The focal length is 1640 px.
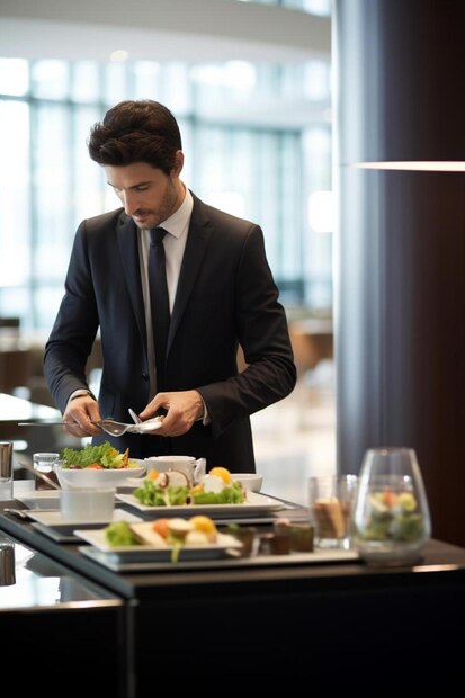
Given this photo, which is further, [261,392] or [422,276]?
[422,276]

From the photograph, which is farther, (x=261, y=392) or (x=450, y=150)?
(x=450, y=150)

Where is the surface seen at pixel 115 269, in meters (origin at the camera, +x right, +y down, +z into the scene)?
(-0.32, -0.22, 4.49)

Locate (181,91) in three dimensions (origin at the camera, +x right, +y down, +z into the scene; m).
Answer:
(-0.69, -3.51, 22.39)

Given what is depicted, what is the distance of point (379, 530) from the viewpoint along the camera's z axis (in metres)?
2.44

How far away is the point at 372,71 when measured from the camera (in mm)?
6136

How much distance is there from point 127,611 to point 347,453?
4.29 meters

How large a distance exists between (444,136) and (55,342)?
1.93m

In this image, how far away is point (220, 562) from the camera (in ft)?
8.05

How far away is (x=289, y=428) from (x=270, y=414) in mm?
1516

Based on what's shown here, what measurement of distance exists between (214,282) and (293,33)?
9.65 m

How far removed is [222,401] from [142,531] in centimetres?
154

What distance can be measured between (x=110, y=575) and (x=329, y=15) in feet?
39.4

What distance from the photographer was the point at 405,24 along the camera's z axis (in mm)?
6019

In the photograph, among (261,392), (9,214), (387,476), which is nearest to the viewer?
(387,476)

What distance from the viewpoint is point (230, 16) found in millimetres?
13388

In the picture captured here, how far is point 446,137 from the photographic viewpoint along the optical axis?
589 cm

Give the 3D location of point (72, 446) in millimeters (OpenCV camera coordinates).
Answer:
(-797, 485, 8166)

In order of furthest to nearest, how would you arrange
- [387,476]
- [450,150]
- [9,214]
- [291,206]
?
[291,206] → [9,214] → [450,150] → [387,476]

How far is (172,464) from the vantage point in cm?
345

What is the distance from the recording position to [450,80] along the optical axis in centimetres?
591

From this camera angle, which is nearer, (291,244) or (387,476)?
(387,476)

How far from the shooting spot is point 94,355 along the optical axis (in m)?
13.5
